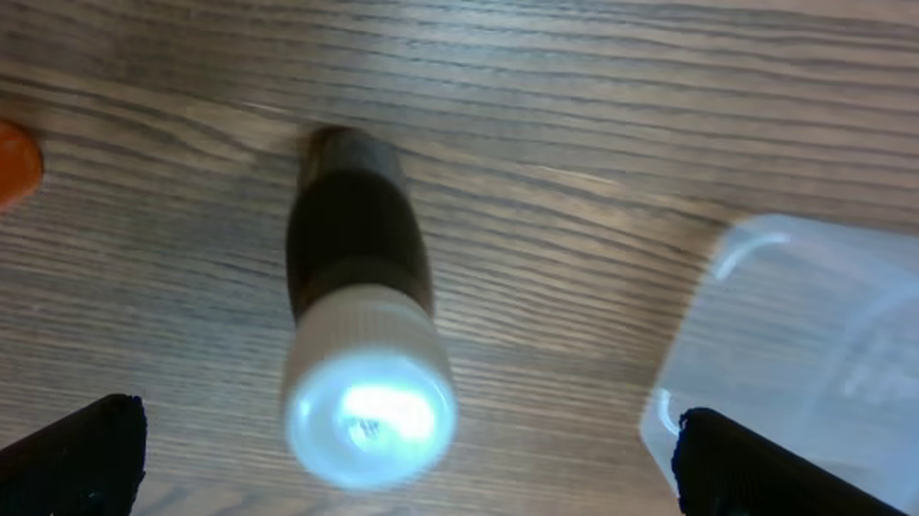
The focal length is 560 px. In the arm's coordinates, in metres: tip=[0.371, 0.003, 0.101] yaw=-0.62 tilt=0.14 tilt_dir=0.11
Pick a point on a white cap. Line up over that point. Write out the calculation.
White cap: pixel (369, 395)
Where the gripper would land: (403, 428)
Error right in the picture ≈ -0.006 m
Error up in the picture ≈ 0.010 m
Picture right, in the arm's axes = (cos(yaw), sin(yaw)) = (cos(-0.62), sin(-0.62)) = (0.814, -0.581)
Picture up, in the arm's axes = (-sin(yaw), cos(yaw)) = (0.581, 0.814)
Move = error right * picture right + error up * picture up = -0.006 * (0.814, -0.581) + 0.010 * (0.581, 0.814) = (0.001, 0.012) m
Goal = tip + move = (0.371, 0.003) + (0.001, 0.012) = (0.372, 0.015) m
Distance to move = sqrt(0.001^2 + 0.012^2) = 0.012 m
Lined up before moving (within 0.02 m)? 0.012 < 0.02, so yes
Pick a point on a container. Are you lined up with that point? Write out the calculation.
Container: pixel (811, 350)
Where the gripper would land: (403, 428)
Error right in the picture ≈ 0.187 m
Error up in the picture ≈ -0.066 m (measured in the arm's xy plane; from this camera angle, the point appears above the landing spot)
Picture right, in the arm's axes = (cos(yaw), sin(yaw)) = (cos(-0.62), sin(-0.62)) = (0.814, -0.581)
Picture up, in the arm's axes = (-sin(yaw), cos(yaw)) = (0.581, 0.814)
Move = error right * picture right + error up * picture up = 0.187 * (0.814, -0.581) + (-0.066) * (0.581, 0.814) = (0.114, -0.162) m
Goal = tip + move = (0.371, 0.003) + (0.114, -0.162) = (0.485, -0.159) m
Distance to move = sqrt(0.114^2 + (-0.162)^2) = 0.198 m
Lined up (within 0.02 m)? 0.198 >= 0.02, so no
